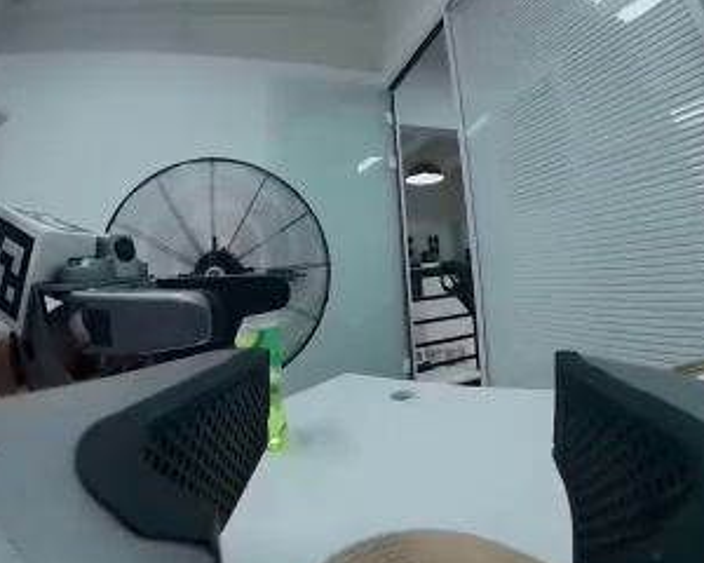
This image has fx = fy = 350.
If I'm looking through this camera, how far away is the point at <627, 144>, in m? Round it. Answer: 0.7 metres.
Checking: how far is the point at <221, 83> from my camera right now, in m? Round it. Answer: 2.0 metres.
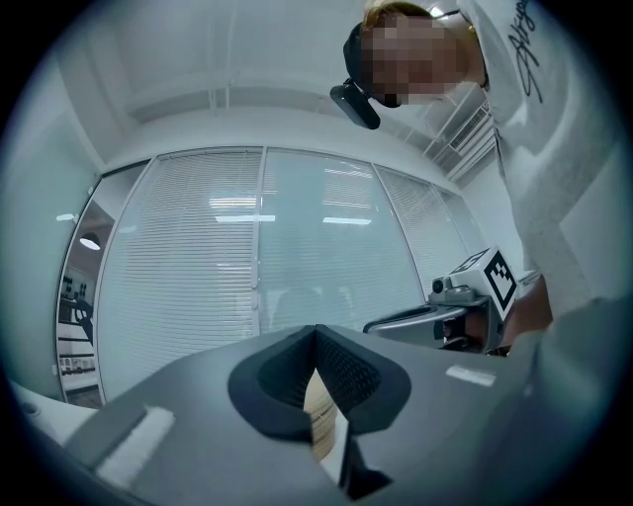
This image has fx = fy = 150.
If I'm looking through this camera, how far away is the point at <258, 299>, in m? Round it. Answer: 0.7 metres.
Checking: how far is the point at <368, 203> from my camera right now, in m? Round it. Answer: 1.1 metres.
